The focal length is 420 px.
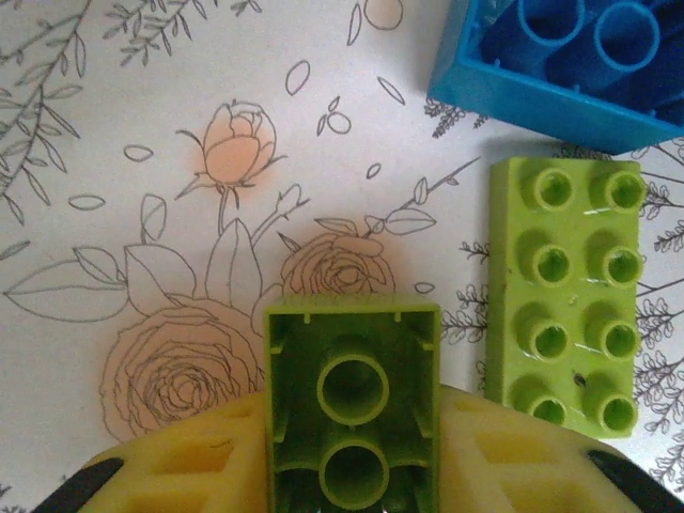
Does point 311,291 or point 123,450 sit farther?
point 311,291

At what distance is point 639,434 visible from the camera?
10.5 centimetres

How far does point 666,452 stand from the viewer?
106 mm

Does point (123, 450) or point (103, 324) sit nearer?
point (123, 450)

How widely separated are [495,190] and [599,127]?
0.02m

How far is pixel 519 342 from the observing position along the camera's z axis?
9.1 centimetres

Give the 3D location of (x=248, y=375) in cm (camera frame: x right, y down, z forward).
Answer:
(-2.2, 2.7, 9.6)

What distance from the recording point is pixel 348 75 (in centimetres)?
9.6

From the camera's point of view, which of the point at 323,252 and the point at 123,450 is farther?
the point at 323,252

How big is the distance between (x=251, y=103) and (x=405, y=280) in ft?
0.18

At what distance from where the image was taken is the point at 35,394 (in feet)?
0.30

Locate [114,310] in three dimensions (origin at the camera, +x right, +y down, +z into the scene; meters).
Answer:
(-0.052, 0.012, 0.093)

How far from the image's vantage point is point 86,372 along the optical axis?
9.3cm

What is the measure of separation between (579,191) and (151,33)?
0.333ft

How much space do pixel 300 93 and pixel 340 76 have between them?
10 mm

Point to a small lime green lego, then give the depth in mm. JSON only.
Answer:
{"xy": [352, 398], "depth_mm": 85}

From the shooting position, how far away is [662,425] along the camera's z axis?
0.11m

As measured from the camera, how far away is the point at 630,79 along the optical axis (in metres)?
0.09
